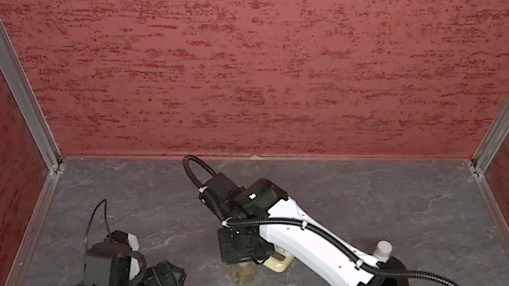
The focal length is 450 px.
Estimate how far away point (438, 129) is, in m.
1.188
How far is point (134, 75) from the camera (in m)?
1.061
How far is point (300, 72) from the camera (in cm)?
105.0
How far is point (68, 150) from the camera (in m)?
1.267
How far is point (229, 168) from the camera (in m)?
1.227
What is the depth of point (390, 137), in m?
1.206
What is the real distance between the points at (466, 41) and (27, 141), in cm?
108.3
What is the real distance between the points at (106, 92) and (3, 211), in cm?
37.1
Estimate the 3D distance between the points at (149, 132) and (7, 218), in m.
0.408
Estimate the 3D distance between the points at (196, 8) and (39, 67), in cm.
41.2
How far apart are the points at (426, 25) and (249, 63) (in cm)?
39.0
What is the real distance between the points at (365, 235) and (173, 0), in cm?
67.9
